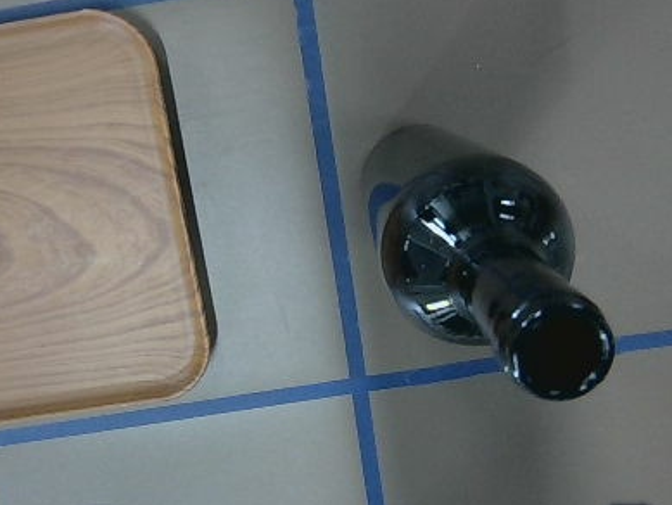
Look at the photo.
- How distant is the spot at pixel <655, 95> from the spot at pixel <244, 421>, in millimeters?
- My estimate is 300 mm.
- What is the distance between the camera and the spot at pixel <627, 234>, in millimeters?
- 467 mm.
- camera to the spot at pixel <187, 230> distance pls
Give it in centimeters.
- I'd say 45.1 cm.
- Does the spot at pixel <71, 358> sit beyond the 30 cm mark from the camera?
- yep
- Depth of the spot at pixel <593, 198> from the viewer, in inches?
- Roughly 18.1 in from the viewpoint.
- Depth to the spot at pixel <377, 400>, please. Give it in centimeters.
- 48.7 cm from the camera.
